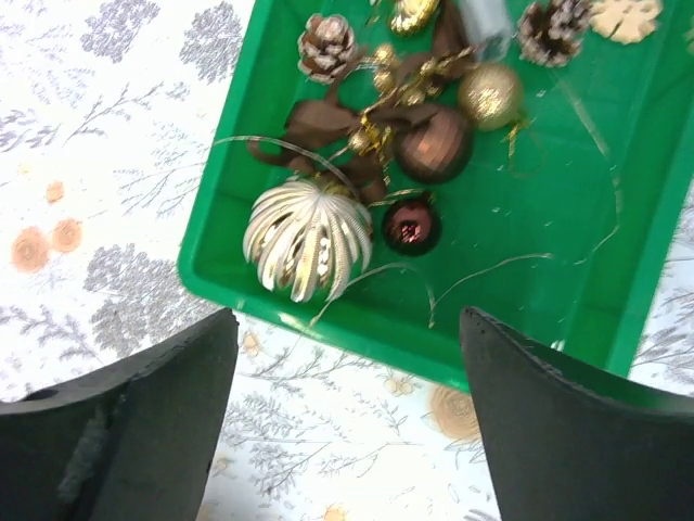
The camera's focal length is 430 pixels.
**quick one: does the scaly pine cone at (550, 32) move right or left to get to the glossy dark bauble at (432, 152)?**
left

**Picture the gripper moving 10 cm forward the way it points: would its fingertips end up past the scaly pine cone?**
No.

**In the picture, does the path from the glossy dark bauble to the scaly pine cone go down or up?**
up

